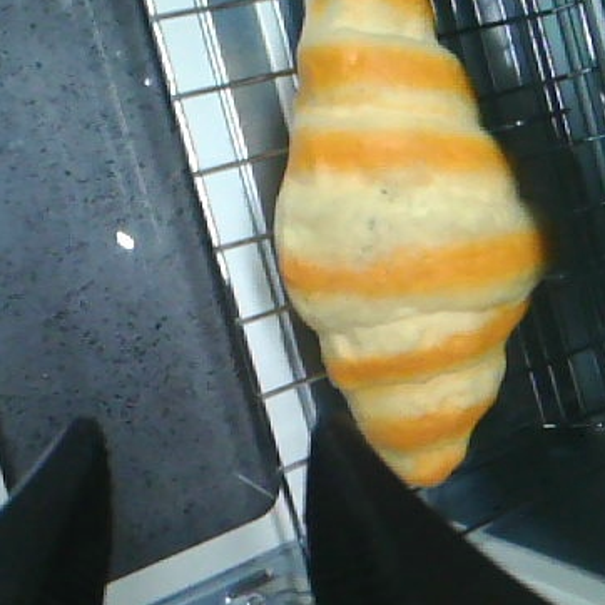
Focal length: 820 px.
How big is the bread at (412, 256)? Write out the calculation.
Real span ≈ 11.8 cm
Edges: (303, 32), (487, 410)
Apparent span = √((487 − 303)² + (410 − 32)²) = 420 px
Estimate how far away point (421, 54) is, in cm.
21.8
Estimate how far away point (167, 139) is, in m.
0.310
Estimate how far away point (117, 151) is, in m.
0.301
